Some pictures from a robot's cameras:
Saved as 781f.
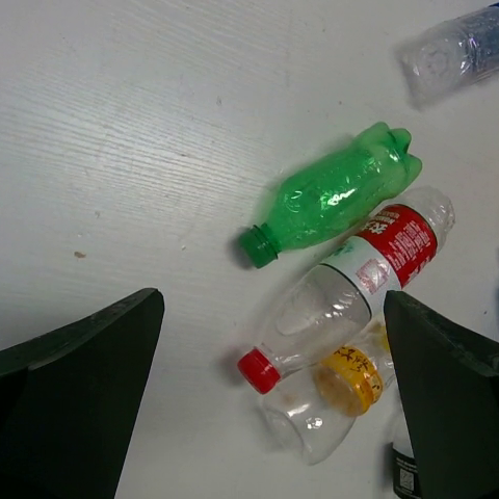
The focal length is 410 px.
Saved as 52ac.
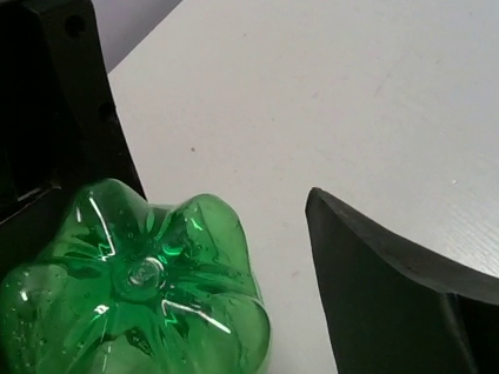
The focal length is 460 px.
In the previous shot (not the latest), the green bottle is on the right.
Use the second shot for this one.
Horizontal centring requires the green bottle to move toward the right.
